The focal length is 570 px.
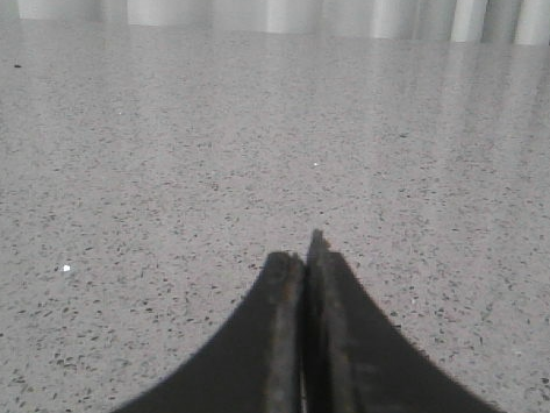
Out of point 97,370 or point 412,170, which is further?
point 412,170

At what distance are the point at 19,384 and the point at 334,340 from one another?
15.8 centimetres

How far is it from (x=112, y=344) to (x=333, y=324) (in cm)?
15.3

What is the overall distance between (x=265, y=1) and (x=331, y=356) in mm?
681

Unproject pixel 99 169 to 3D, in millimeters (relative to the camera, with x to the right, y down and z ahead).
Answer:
(-106, -23, 351)

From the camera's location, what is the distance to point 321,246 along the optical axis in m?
0.12

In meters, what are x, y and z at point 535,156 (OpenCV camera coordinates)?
(0.181, -0.035, 0.388)

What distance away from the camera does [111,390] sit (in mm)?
202

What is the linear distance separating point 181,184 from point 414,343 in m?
0.17

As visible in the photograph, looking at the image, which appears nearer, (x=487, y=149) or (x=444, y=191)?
(x=444, y=191)

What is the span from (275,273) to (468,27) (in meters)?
0.69

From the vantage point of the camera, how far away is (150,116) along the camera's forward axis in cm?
43.2

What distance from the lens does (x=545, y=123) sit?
44.9 centimetres

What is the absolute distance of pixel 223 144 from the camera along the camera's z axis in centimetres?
38.9

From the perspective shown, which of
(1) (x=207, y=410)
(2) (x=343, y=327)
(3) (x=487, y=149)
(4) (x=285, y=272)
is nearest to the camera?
(1) (x=207, y=410)

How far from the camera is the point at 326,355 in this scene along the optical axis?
86 mm

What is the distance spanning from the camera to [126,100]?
46.2cm

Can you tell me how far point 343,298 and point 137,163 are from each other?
283mm

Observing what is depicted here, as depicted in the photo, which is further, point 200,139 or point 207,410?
point 200,139

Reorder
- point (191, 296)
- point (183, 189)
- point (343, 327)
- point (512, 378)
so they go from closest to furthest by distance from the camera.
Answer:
point (343, 327)
point (512, 378)
point (191, 296)
point (183, 189)

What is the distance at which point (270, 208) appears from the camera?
0.31 metres

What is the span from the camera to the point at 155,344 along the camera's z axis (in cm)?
22.1

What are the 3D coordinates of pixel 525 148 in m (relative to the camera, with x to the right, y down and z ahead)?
(0.179, -0.042, 0.400)
